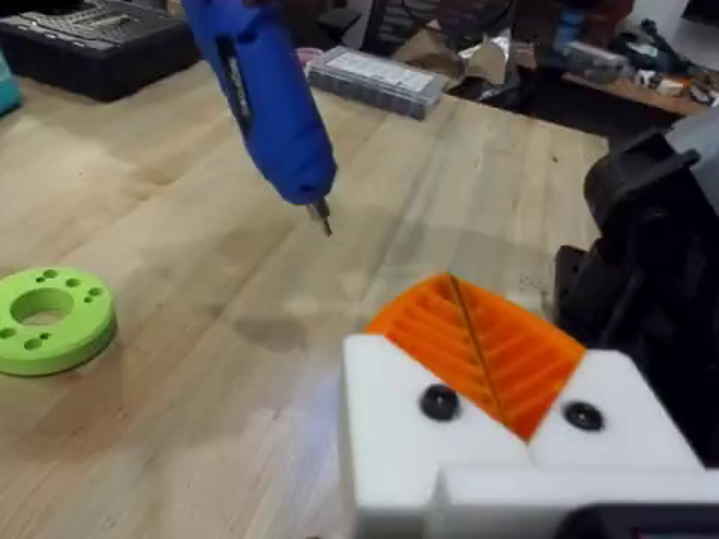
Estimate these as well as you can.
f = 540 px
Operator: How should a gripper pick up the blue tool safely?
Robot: By its blue body, avoiding the metal tip
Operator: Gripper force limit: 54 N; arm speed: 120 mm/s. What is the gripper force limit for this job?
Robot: 54 N
Operator: does pixel [622, 42] sit closer to the lens than pixel [528, 478] does
Robot: no
Operator: Pixel [165, 202] and pixel [289, 393]: distance? Answer in a sentence.
Robot: The actual distance between pixel [165, 202] and pixel [289, 393] is close to 24.8 centimeters.
Operator: Camera-to-screwdriver at [265, 98] range? Answer in a sentence.
Robot: The estimated depth of the screwdriver at [265, 98] from the camera is 28.4 centimeters.
Operator: what's the real distance the screwdriver at [265, 98] to pixel [528, 478]
Answer in a sentence.
Robot: The screwdriver at [265, 98] and pixel [528, 478] sit about 24.2 centimeters from each other.
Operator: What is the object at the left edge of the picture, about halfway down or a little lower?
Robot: A green ring with holes
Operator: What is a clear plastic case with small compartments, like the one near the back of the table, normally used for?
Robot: Storing and sorting small parts
